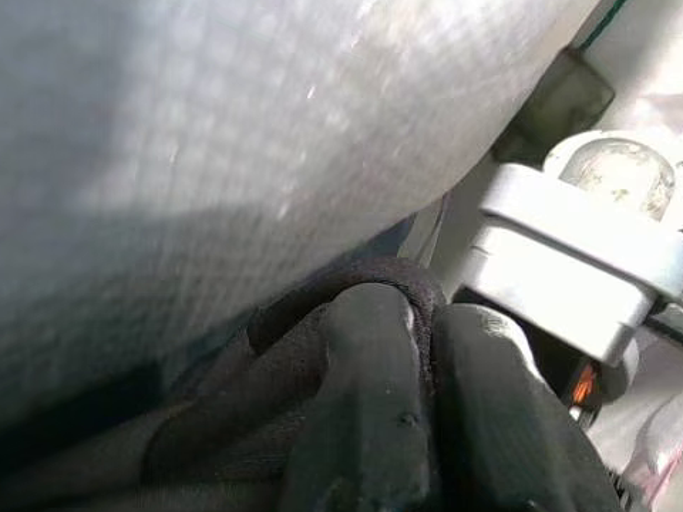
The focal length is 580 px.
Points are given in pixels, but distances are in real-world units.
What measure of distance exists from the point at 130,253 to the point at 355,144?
0.082 metres

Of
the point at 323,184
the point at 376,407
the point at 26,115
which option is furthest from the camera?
the point at 323,184

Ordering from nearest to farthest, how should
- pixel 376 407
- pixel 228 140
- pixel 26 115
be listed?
pixel 376 407
pixel 26 115
pixel 228 140

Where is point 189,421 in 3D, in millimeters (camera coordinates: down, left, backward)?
(40, 36, -141)

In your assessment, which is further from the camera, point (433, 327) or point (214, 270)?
point (214, 270)

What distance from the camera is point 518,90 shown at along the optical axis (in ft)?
0.780

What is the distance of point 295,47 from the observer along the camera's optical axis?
13.6 centimetres

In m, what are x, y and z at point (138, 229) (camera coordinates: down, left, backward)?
(-0.006, 0.049, -0.143)

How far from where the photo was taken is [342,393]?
0.068m

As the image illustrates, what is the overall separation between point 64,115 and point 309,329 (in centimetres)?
6.0

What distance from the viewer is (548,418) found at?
0.211ft

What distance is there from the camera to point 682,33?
0.430 metres

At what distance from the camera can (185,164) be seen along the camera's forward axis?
13.7 cm

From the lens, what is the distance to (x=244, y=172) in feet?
0.519

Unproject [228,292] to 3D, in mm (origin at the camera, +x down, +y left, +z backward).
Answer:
(13, 39, -204)

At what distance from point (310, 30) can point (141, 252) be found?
0.069 m

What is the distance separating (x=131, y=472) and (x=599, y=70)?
48.4 cm

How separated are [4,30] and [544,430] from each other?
93 mm

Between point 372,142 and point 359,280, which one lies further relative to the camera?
point 372,142

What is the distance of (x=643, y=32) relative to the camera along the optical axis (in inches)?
17.74

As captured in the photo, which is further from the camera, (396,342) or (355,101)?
(355,101)

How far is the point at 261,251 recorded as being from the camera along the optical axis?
20.2cm
